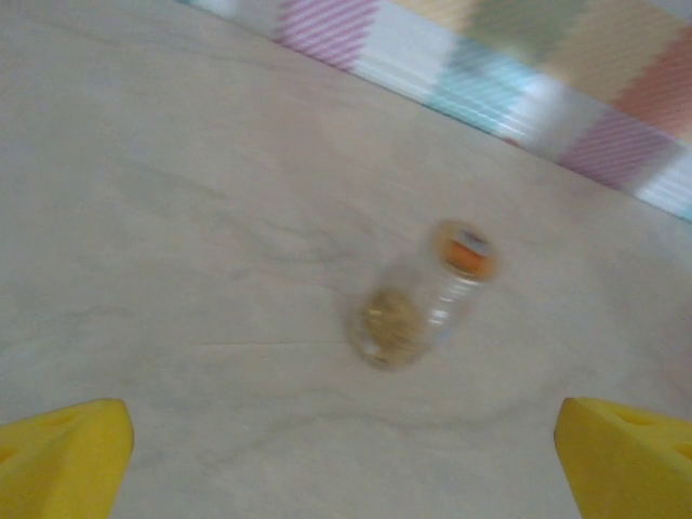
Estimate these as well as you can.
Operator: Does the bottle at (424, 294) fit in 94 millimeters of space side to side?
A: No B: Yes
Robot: B: Yes
